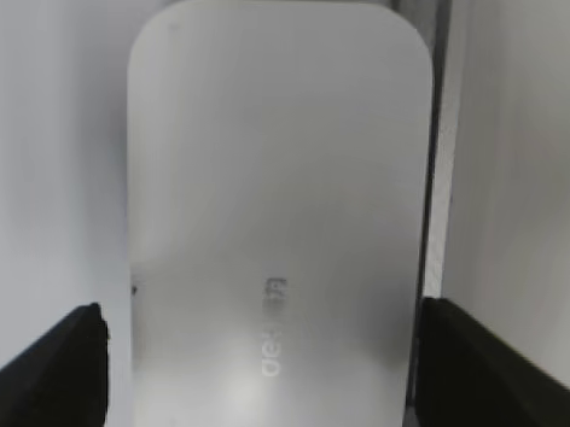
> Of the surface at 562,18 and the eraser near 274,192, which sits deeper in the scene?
the surface at 562,18
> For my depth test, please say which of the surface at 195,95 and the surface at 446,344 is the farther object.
the surface at 195,95
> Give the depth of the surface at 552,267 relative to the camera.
166 millimetres
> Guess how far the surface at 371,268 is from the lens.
132 millimetres
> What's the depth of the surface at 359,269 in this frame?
132 millimetres
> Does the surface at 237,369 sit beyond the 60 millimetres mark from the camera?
yes
